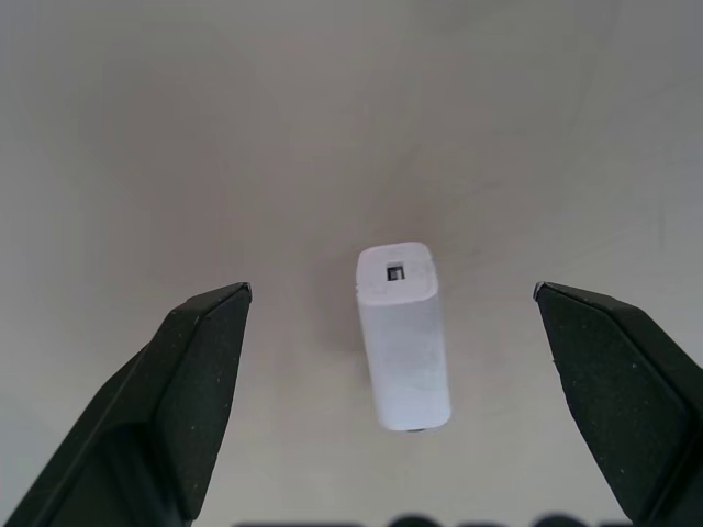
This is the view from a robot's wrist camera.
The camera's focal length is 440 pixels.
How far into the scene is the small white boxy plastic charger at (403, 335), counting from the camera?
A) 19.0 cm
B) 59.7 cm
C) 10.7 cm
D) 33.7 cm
C
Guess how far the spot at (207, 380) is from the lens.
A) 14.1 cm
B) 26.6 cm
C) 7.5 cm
C
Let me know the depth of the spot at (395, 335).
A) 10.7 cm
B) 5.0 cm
A
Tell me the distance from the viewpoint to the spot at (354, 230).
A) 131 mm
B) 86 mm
A
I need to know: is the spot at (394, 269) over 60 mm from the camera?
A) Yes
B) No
A
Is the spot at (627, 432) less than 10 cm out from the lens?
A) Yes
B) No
A
